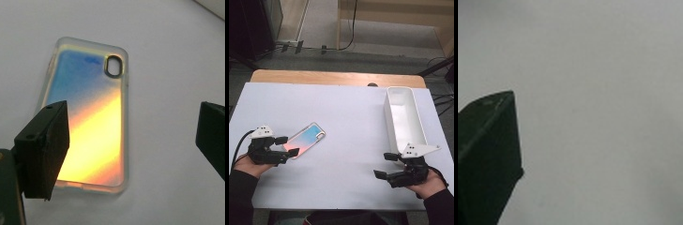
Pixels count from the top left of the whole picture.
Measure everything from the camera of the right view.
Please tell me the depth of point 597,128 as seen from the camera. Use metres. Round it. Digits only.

0.21

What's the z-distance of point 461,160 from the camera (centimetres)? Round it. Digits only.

7

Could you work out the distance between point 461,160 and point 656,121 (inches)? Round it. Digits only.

6

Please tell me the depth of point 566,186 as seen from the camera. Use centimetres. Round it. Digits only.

19

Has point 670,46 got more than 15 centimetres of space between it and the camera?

Yes.

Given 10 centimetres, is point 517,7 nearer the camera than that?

No.

